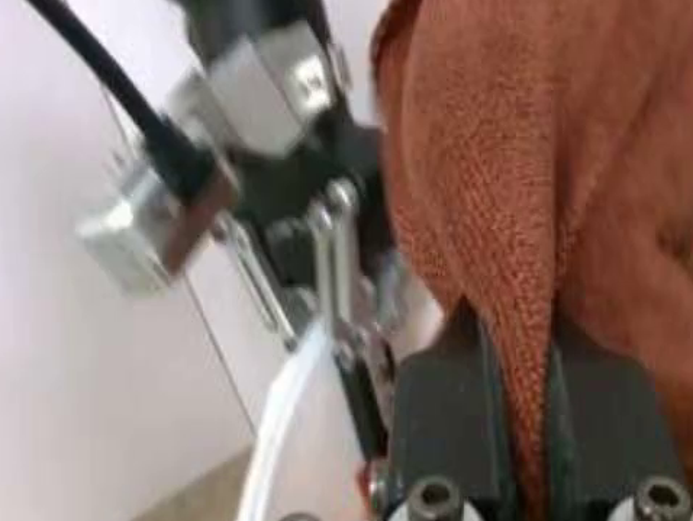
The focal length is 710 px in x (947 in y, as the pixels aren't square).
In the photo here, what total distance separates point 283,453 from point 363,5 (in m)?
0.628

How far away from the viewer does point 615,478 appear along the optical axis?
3.37 inches

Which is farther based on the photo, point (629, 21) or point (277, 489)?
point (277, 489)

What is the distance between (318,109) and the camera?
25.7cm

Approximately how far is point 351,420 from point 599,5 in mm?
175

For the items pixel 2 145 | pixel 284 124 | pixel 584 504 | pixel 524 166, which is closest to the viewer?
pixel 584 504

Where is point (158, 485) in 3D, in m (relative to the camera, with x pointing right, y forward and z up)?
(-0.277, 1.098, -0.257)

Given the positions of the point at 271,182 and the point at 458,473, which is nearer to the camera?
the point at 458,473

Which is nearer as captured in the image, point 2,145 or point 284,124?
point 284,124

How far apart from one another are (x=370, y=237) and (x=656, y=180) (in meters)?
0.136

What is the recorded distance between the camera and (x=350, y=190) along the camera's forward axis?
0.854ft

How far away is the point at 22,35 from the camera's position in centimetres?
80.4

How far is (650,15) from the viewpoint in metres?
0.149

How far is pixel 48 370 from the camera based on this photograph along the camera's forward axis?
3.221 ft

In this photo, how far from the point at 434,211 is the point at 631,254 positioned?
1.60 inches

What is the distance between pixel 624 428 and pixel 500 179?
4.8 centimetres

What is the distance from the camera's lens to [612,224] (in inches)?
5.44

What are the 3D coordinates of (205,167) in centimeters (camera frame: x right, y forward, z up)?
(-4.6, 25.0, 2.3)

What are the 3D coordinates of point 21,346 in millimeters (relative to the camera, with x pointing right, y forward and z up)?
(-409, 961, -85)

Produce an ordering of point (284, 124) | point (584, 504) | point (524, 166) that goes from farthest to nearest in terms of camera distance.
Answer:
1. point (284, 124)
2. point (524, 166)
3. point (584, 504)

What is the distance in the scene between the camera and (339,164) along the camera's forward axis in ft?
0.853

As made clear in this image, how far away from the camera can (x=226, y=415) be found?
1.069 metres

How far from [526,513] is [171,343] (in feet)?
3.070
